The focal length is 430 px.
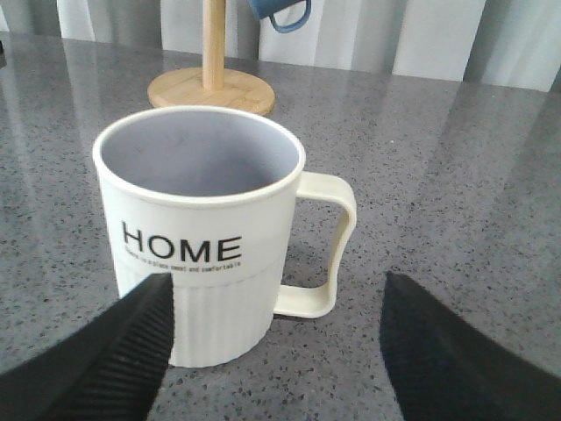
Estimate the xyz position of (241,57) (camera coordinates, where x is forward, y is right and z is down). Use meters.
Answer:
(0.596, -0.059, -0.199)

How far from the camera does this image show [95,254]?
0.255 metres

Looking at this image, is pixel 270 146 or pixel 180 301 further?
pixel 270 146

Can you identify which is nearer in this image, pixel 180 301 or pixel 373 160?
pixel 180 301

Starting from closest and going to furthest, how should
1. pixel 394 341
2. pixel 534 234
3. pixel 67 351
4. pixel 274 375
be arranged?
pixel 67 351, pixel 394 341, pixel 274 375, pixel 534 234

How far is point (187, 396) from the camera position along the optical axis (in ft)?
0.620

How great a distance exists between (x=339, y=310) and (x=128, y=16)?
1.766 feet

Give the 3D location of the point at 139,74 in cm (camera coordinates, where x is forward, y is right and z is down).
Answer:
(50.0, -16.7, -14.8)

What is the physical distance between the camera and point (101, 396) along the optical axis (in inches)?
2.84

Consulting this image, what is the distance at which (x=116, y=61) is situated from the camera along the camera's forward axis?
528 mm

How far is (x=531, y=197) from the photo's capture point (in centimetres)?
35.1

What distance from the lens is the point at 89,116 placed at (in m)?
0.402

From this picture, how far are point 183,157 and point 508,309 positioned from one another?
20.0 cm

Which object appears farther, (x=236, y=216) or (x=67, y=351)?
(x=236, y=216)

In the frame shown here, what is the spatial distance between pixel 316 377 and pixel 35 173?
0.828 ft

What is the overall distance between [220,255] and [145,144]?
74mm

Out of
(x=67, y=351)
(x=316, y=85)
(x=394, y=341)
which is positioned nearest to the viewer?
(x=67, y=351)

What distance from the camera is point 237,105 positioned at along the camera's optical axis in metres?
0.423

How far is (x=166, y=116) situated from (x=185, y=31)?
44.4 cm

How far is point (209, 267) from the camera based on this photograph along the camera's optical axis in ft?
0.525

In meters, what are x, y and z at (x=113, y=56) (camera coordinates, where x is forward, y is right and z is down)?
(0.542, -0.213, -0.182)

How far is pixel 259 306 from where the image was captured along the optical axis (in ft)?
0.629

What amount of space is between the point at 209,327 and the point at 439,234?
0.614 ft
